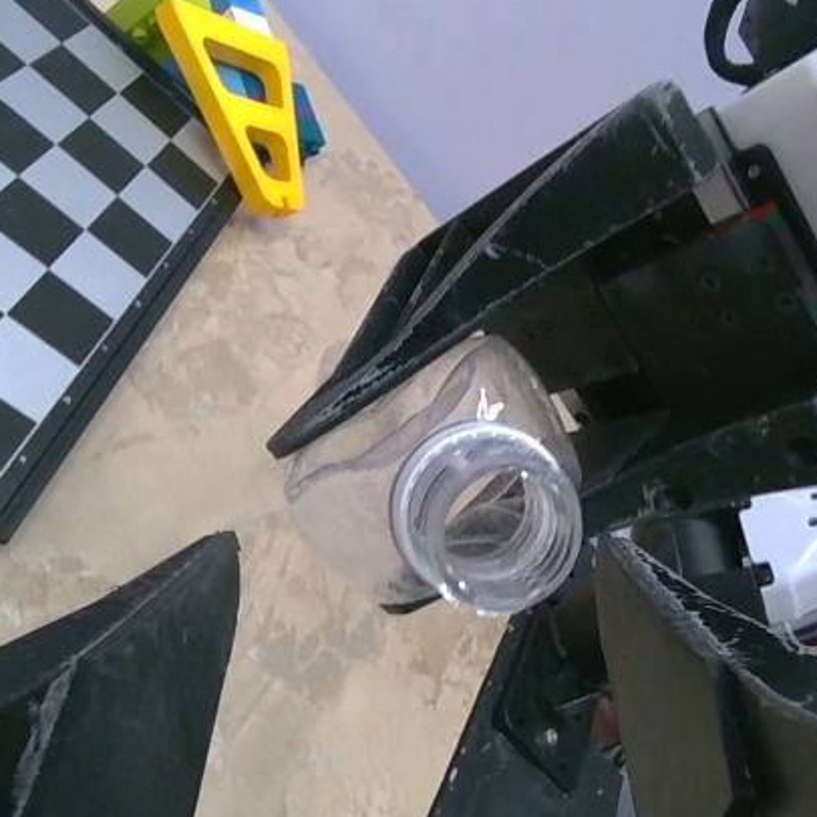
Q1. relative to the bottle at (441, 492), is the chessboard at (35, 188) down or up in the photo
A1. up

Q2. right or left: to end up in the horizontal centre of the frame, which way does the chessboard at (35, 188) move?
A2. right

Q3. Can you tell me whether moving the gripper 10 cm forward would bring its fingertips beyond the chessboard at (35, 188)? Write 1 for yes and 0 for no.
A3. 0

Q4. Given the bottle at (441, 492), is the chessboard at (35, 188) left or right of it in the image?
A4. left

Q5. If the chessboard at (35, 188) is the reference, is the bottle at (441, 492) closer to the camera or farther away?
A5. closer

